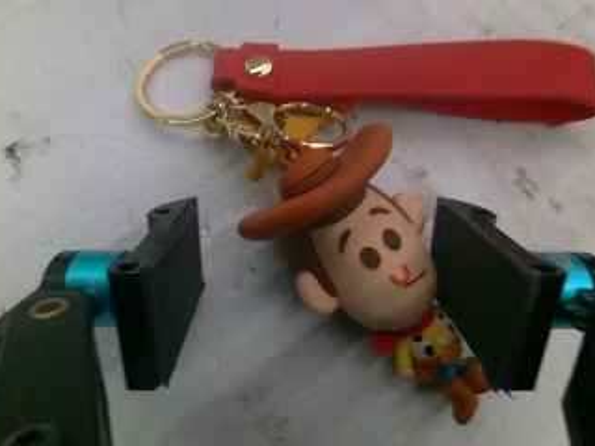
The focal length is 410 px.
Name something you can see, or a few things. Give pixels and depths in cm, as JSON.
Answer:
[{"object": "small rubbery cowboy-figure keychain", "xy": [370, 270], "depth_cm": 8.6}]

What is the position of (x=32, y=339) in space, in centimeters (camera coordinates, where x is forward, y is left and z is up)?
(5.5, 3.8, -1.7)

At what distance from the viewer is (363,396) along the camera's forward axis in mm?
101

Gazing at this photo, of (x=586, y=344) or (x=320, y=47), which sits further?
(x=320, y=47)

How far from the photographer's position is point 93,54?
0.12 metres

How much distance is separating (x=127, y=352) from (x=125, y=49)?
94mm

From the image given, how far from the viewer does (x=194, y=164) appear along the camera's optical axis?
0.368ft

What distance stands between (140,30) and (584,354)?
0.14 metres

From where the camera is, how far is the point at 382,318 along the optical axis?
0.09 metres

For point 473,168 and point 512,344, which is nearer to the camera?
point 512,344

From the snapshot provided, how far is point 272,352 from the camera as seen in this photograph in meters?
0.10

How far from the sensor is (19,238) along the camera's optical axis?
10.4cm

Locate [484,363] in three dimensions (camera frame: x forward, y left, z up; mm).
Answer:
(74, -33, -25)

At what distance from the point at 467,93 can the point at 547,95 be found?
0.02 metres

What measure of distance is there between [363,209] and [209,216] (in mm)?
44

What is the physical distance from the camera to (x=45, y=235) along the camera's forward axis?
104 millimetres

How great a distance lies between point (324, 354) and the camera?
0.338 ft

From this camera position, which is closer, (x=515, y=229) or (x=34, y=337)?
(x=34, y=337)
